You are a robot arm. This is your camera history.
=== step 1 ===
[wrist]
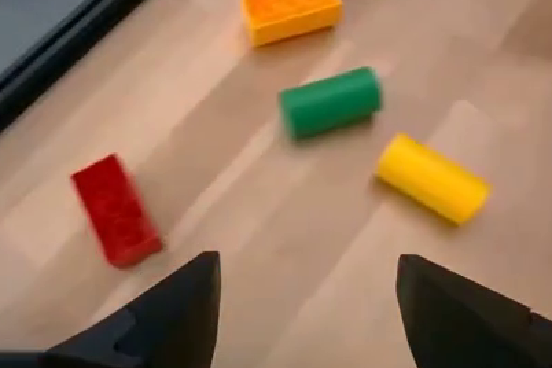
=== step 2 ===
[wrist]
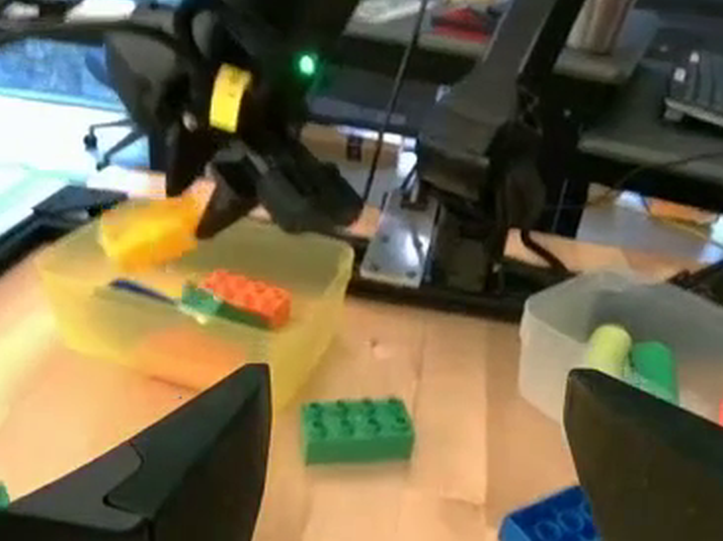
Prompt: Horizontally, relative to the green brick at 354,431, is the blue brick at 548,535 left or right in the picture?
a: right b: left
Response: a

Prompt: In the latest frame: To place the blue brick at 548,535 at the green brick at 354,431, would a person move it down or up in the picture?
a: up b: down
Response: a

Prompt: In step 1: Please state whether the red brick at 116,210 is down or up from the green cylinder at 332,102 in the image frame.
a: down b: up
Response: a

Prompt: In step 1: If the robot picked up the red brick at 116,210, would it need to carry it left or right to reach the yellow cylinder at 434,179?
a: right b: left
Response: a

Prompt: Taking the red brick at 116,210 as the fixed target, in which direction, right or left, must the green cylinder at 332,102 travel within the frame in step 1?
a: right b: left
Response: b

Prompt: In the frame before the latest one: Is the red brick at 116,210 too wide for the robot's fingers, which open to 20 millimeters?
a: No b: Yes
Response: b

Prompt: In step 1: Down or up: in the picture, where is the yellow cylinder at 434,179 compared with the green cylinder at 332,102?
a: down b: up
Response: a

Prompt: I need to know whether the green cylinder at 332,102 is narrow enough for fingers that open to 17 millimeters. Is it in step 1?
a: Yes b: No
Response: b

